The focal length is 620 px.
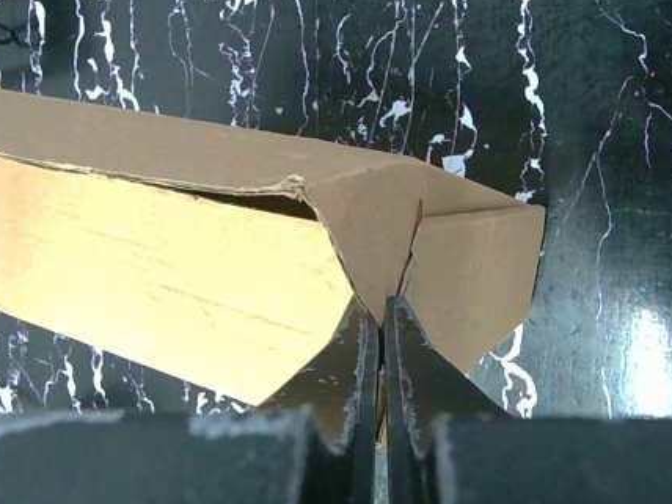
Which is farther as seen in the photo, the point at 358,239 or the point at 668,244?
the point at 668,244

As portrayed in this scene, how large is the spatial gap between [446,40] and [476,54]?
0.019m

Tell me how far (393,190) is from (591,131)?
0.205 meters

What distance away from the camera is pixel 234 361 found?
18.2 cm

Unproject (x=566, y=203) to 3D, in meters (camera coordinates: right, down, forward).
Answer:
(0.122, -0.026, 0.317)

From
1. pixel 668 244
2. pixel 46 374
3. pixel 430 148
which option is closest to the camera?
pixel 668 244

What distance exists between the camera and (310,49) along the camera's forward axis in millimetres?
373

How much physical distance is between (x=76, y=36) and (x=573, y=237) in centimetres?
38.2

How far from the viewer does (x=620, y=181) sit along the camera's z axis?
0.302 meters

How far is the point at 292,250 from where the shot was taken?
6.59 inches

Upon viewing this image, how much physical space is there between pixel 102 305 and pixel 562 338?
0.237 meters

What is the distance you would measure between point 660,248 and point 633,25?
0.112 metres

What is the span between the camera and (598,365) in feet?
1.065

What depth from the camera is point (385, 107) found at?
1.171ft

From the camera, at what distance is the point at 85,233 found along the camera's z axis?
217 mm

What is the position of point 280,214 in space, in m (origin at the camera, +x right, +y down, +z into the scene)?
(-0.015, -0.010, 0.169)

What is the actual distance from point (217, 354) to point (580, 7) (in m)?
0.246

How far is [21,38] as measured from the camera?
49.2 cm

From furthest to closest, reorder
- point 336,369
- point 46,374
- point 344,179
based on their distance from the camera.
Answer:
1. point 46,374
2. point 344,179
3. point 336,369

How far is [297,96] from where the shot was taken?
0.384 metres

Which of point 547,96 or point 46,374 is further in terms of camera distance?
point 46,374

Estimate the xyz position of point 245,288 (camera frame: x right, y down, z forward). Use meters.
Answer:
(-0.025, 0.010, 0.179)
